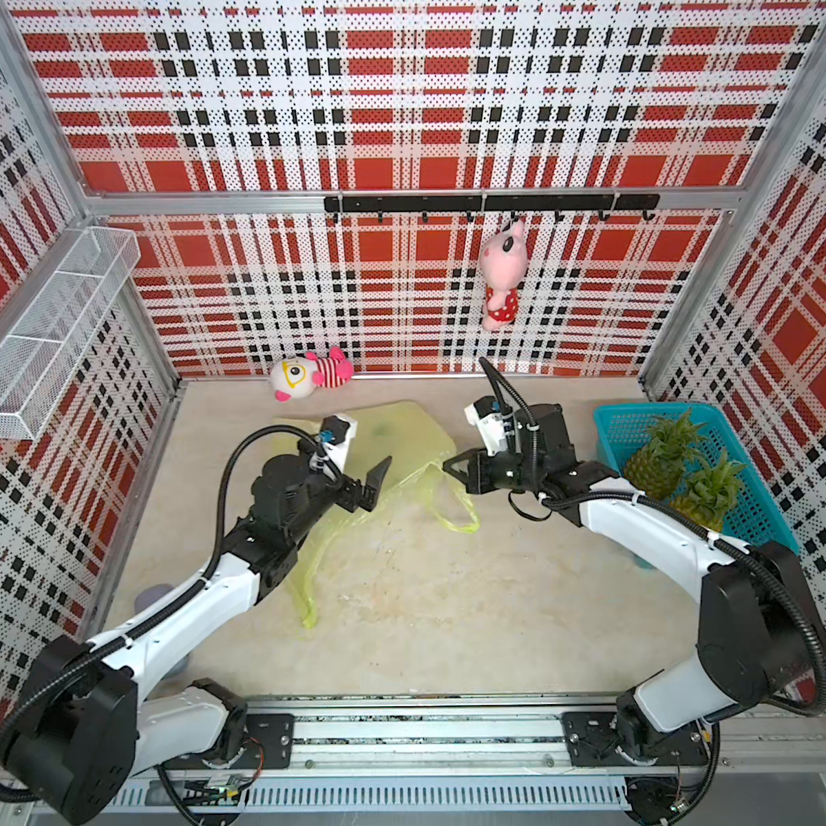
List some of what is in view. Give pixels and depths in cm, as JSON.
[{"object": "white wire mesh shelf", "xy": [13, 392], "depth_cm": 70.2}, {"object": "pink hanging plush toy", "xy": [502, 257], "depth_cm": 91.8}, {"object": "black hook rail", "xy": [423, 205], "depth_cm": 90.1}, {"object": "white pink plush bird", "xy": [292, 378], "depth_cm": 114.1}]
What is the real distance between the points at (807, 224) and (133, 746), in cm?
113.6
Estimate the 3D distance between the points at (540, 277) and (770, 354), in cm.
44.1
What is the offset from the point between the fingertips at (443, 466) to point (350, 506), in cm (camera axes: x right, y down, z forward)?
-14.9, 4.9, -12.3
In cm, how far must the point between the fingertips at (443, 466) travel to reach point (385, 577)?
23.5
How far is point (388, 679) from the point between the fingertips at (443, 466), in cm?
35.6
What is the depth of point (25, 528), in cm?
78.4
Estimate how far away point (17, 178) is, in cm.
77.8
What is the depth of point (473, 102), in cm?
80.8
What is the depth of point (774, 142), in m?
0.832
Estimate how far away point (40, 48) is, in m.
0.754
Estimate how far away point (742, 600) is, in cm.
44.0
